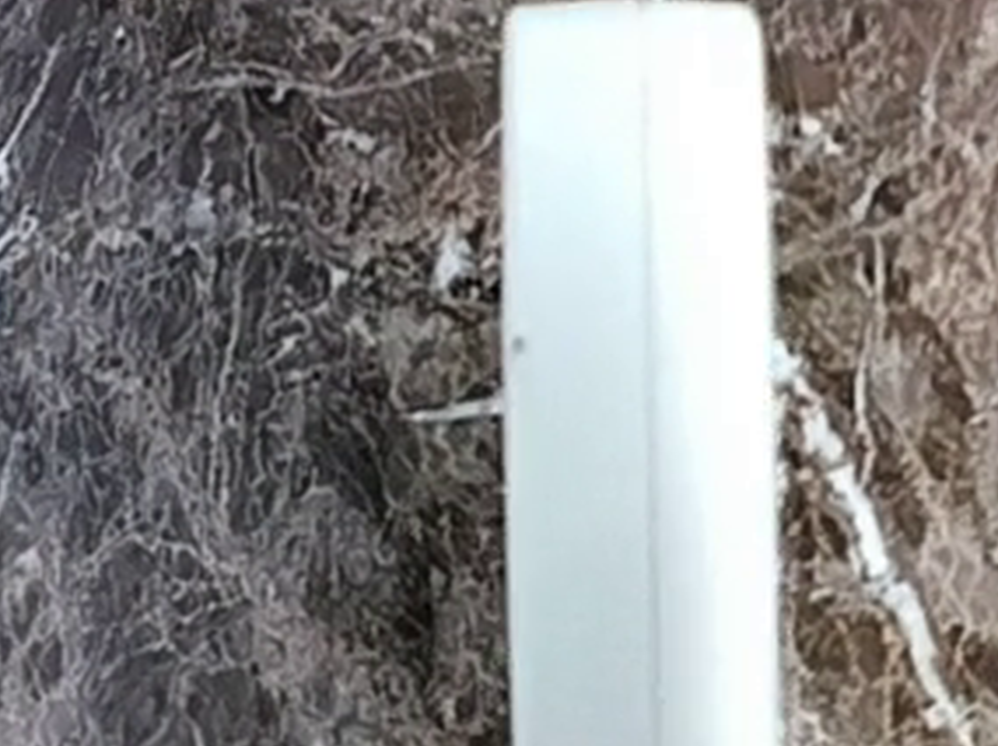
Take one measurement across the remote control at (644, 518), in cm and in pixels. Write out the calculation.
Actual span ≈ 1.8 cm
Edge pixels: (508, 522), (774, 516)
Span in the image = √((774 - 508)² + (522 - 516)²) = 266 px
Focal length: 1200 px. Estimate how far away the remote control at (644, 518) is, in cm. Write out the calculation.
Depth = focal length × actual span / span in the image = 1200 × 1.8 / 266 = 8.1 cm
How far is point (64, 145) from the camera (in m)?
0.34
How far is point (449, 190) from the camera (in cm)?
29.5
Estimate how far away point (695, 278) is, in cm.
8.2
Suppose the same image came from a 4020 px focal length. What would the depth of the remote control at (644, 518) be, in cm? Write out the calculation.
Depth = focal length × actual span / span in the image = 4020 × 1.8 / 266 = 27.2 cm
